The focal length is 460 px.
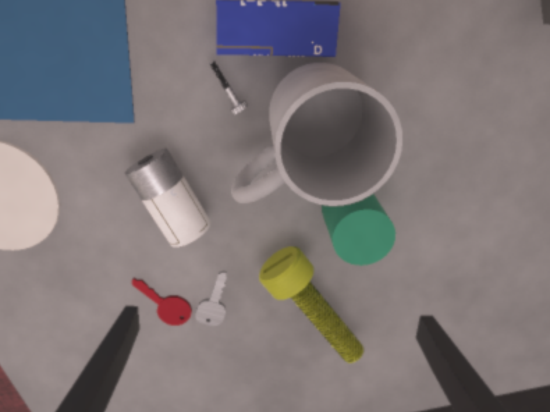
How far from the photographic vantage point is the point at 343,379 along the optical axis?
40.9cm

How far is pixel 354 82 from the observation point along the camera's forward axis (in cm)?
22.6

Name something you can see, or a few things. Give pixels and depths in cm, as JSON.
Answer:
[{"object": "bolt", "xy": [229, 89], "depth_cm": 29.7}, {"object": "mug", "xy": [325, 139], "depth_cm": 31.8}, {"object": "battery", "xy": [169, 198], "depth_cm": 29.9}, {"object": "cylinder", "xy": [359, 231], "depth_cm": 29.3}, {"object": "box", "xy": [277, 28], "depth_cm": 27.0}, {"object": "key", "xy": [213, 304], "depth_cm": 36.7}]

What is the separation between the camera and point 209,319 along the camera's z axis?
0.378m

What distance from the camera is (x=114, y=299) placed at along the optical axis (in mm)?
366

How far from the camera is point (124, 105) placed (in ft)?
0.994

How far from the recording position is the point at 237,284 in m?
0.365
